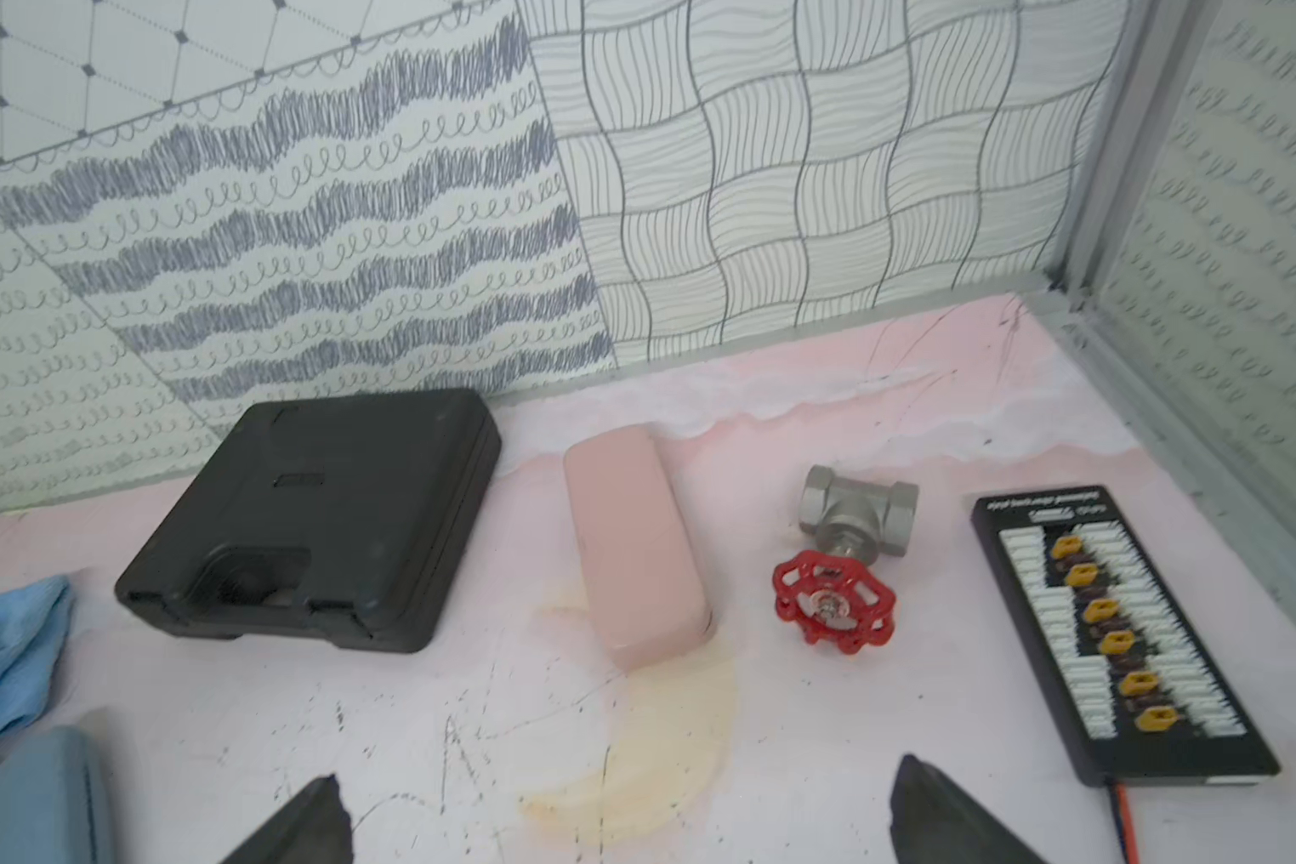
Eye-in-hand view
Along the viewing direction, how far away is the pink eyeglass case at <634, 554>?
About 35.9 cm

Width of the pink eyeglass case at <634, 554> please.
About 6.9 cm

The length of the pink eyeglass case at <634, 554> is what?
About 16.3 cm

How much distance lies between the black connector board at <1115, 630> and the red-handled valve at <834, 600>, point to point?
About 13.4 cm

